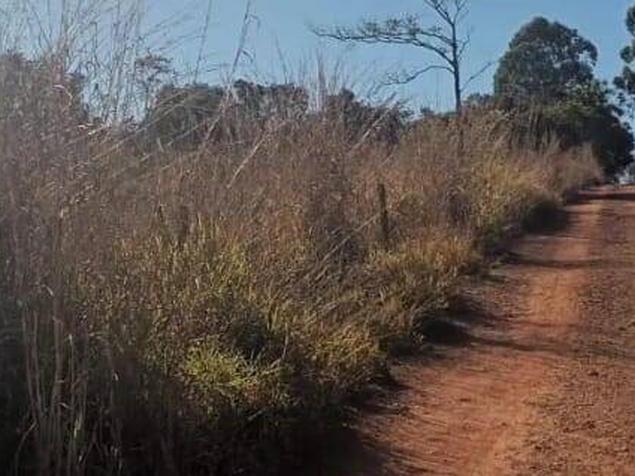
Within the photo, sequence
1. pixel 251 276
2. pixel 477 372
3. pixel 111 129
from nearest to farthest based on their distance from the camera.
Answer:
pixel 111 129, pixel 251 276, pixel 477 372

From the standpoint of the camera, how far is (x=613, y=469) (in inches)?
210

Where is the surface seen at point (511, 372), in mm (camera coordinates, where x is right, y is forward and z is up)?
(1367, 7754, -972)

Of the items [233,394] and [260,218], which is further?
[260,218]

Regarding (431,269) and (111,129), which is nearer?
(111,129)

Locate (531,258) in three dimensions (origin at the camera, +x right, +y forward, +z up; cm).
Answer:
(314, 1613, -30)

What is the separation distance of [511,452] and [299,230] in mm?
3479

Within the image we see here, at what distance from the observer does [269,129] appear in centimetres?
829

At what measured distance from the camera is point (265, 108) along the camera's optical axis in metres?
9.09

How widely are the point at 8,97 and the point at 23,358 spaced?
1202mm

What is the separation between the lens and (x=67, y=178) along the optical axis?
14.4ft

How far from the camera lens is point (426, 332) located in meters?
8.88

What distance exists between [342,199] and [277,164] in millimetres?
1684

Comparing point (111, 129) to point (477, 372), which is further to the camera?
point (477, 372)

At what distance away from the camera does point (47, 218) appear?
420cm

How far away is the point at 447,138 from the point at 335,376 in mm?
10197

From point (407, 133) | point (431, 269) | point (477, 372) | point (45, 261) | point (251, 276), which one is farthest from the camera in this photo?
point (407, 133)

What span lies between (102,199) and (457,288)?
743 cm

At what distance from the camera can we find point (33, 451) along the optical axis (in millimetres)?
3813

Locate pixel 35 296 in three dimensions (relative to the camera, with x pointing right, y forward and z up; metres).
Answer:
(-1.16, 4.00, -0.24)

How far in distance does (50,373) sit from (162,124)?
2067mm

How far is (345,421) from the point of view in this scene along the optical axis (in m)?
5.94

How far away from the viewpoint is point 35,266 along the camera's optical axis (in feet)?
13.3
